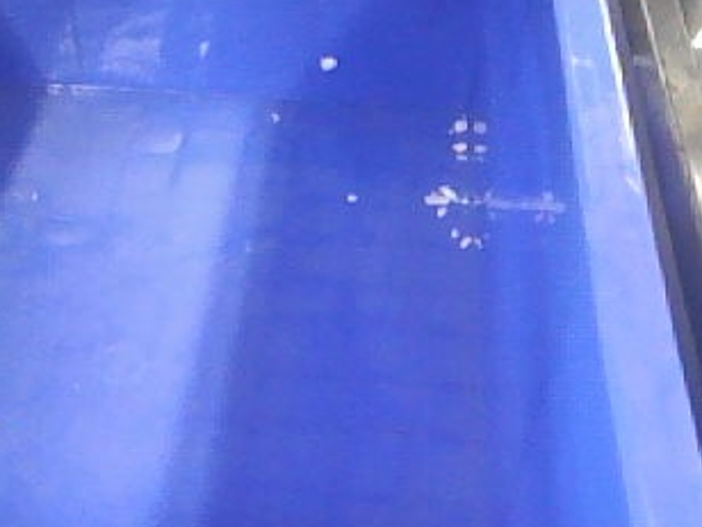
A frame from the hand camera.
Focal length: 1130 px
How much extra distance from the camera does the surface at (390, 388) have compared with the surface at (630, 222) (centimetres)? A rough figure will do.
18 cm.
How far is the surface at (119, 473) from me, looking through this camera (centimetres)? A rough figure will do.
45 cm.
What's the depth of the surface at (103, 80) in this frame (centimetres)? A rough figure will do.
64 cm.
distance from camera to the surface at (137, 236) (centimetres)? A rough figure will do.
56 cm.
What is the depth value of the surface at (368, 199) (centimetres)? A rough figure will do.
59 cm.
Please estimate how far the surface at (390, 388) lies from the surface at (137, 236). Give it in centimetres. A rough figure will do.
16 cm.
